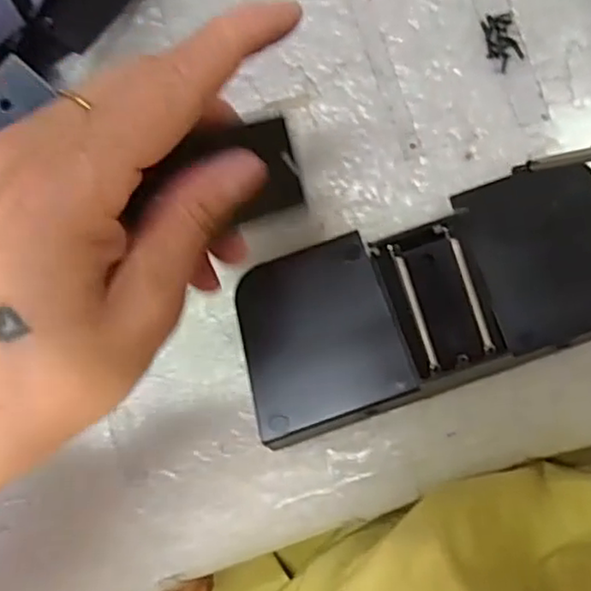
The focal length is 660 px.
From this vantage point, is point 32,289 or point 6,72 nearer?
point 32,289

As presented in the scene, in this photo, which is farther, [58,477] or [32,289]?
[58,477]

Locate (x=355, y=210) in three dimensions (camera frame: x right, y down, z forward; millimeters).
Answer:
(25, -36, 277)

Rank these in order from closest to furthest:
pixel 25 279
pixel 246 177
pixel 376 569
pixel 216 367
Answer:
pixel 25 279, pixel 246 177, pixel 376 569, pixel 216 367

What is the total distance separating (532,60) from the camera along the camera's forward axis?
270 mm

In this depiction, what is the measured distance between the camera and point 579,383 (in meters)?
0.27

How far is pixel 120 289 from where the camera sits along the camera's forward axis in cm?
17.0

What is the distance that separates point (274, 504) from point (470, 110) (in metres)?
0.19

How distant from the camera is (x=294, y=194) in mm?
211

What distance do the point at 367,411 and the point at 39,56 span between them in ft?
0.65

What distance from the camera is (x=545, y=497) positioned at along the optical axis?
26.7 cm

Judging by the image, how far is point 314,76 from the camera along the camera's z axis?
0.916ft

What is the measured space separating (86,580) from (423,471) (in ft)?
0.49

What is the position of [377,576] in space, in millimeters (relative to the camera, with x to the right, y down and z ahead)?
(27, 93, 219)

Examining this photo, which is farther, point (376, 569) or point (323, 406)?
point (323, 406)

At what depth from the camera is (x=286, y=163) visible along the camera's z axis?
0.672 feet

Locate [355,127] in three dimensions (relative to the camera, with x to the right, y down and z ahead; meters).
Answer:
(0.026, -0.072, 0.279)

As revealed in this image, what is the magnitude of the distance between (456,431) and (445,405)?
0.01 meters

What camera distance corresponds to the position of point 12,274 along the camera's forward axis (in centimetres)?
15.6

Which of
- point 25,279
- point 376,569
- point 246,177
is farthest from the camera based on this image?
point 376,569

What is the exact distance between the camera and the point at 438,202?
27.3 cm

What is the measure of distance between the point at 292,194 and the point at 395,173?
81 mm

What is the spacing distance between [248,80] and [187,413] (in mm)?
146
